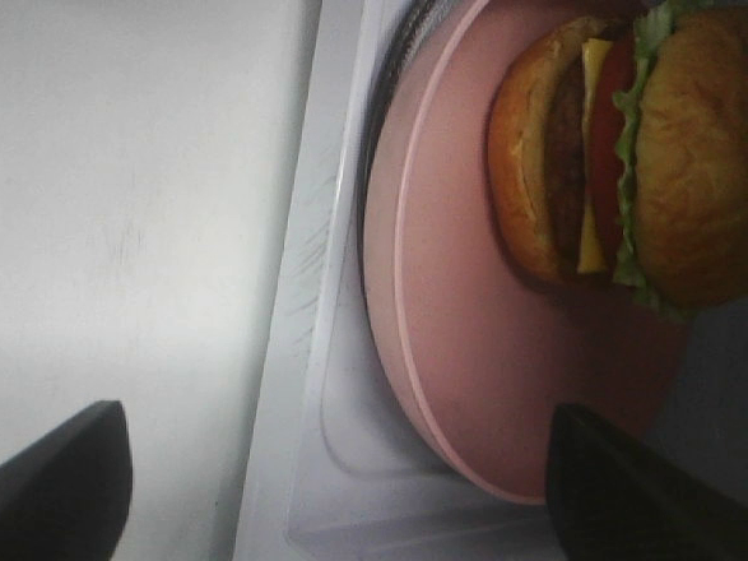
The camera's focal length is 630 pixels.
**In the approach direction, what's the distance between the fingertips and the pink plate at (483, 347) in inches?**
5 inches

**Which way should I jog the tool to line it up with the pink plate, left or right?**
right

